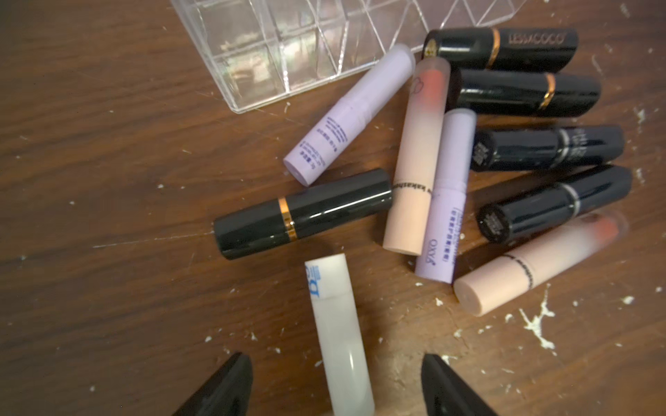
What's the distance to the beige-pink tube seen at <424, 119> from the camera position? I need it in mm.
Answer:
118
how wide the beige-pink tube seen at <424, 119> is? I need it in mm.
Answer:
18
Give the true size of the beige-pink tube seen at <424, 119> along its longest axis. I need it in mm.
Answer:
98
